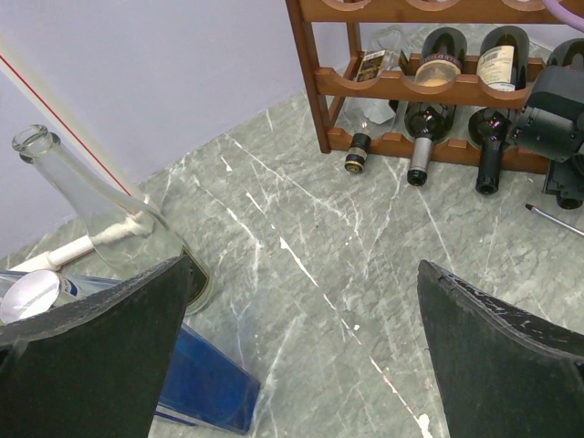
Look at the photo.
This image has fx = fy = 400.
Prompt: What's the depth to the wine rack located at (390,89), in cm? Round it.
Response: about 52 cm

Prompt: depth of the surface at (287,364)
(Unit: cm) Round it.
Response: about 48 cm

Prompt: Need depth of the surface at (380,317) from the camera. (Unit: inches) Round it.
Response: about 19 in

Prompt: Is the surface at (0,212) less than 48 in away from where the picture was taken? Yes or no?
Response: yes

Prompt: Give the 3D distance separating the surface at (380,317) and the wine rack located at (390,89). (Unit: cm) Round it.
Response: about 30 cm

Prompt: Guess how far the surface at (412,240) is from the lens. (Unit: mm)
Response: about 531 mm

